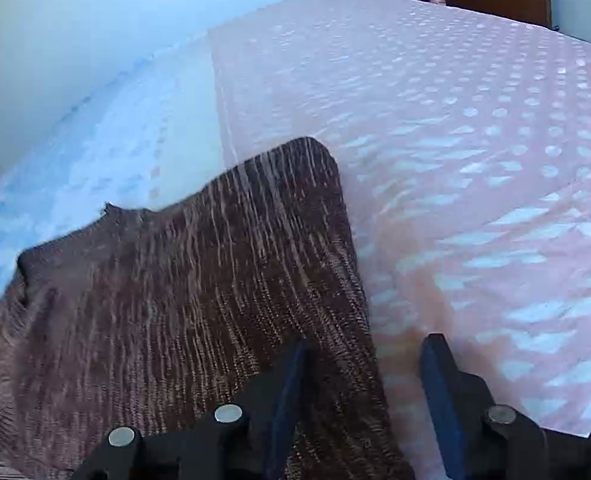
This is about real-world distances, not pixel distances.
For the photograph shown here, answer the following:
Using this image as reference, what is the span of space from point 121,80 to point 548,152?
1.09m

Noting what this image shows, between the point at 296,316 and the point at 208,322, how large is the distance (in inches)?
1.67

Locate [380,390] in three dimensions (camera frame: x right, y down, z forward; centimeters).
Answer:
(2.5, 4.6, 10.4)

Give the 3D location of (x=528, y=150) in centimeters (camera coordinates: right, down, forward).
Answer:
(11.8, -4.8, 15.7)

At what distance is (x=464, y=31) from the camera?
0.32 meters

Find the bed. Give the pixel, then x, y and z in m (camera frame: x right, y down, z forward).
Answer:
(567, 197), at (0.118, -0.020, 0.129)

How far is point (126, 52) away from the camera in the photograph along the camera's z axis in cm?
169.7

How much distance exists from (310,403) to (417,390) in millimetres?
34

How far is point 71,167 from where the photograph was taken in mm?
437

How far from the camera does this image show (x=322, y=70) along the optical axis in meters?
0.33

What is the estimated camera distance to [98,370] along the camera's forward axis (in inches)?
6.28

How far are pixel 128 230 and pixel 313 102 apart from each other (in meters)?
0.17

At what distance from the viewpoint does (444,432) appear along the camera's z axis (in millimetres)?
73

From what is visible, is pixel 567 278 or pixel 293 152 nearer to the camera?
pixel 567 278

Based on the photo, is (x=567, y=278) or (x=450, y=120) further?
(x=450, y=120)

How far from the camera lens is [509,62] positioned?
236 millimetres

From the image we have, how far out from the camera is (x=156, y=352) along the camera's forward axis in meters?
0.15

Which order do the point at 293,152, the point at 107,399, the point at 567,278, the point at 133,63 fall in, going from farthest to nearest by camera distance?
1. the point at 133,63
2. the point at 293,152
3. the point at 107,399
4. the point at 567,278
